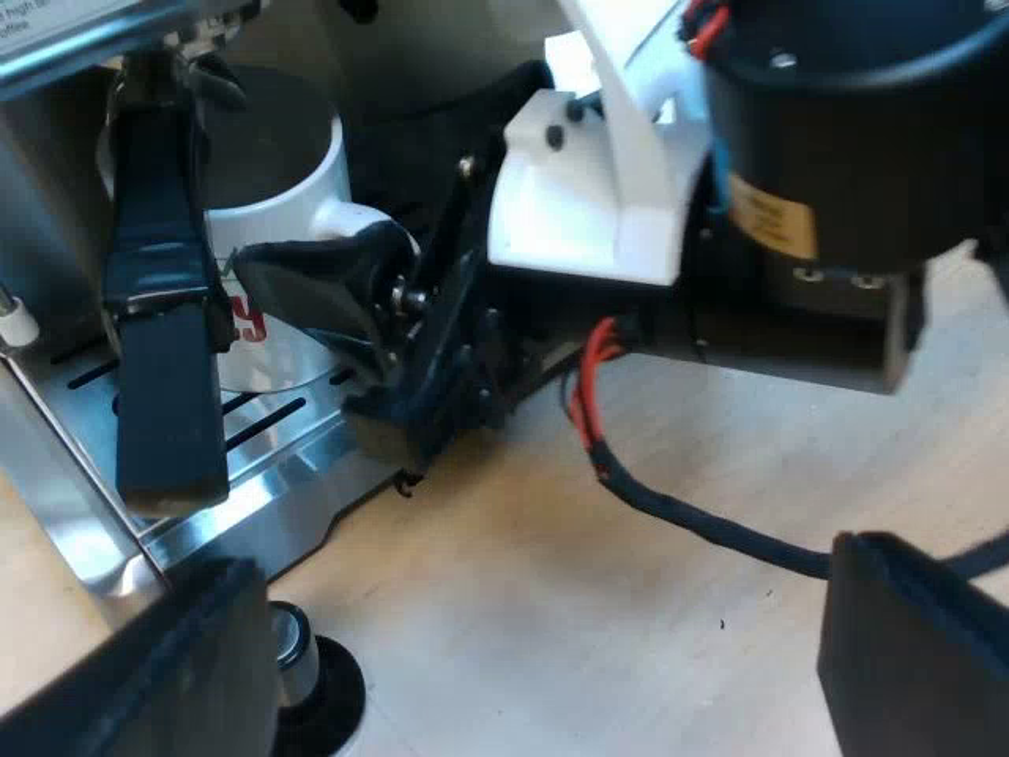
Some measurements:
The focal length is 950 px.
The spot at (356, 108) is 0.096 m above the table.
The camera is 0.361 m above the table.
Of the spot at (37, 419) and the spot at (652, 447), the spot at (652, 447) is lower.
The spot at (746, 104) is 0.256 m above the table.
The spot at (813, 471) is 0.000 m above the table.
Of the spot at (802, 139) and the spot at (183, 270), the spot at (183, 270) is lower.
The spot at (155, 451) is 0.194 m above the table.
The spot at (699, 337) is 0.182 m above the table.
